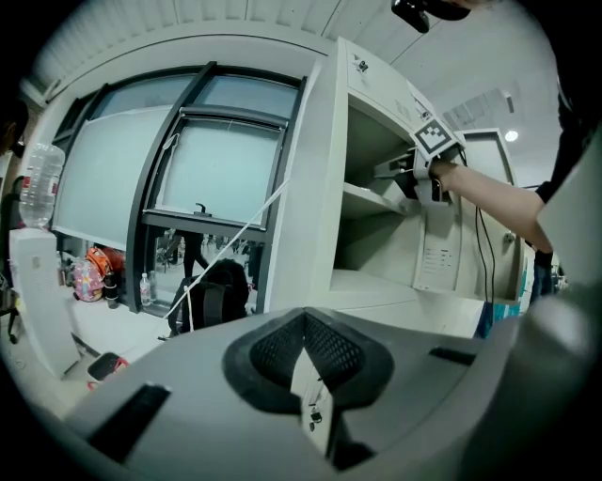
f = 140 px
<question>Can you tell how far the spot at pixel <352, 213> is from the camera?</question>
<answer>48.4 cm</answer>
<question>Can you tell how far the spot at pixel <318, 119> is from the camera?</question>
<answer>30.8 cm</answer>
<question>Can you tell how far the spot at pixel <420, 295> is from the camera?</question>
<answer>28.5 cm</answer>
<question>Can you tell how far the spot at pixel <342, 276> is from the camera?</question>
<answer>35.6 cm</answer>
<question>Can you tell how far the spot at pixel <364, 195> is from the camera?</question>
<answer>29.6 cm</answer>
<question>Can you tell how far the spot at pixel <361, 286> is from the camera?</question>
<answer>26.9 cm</answer>
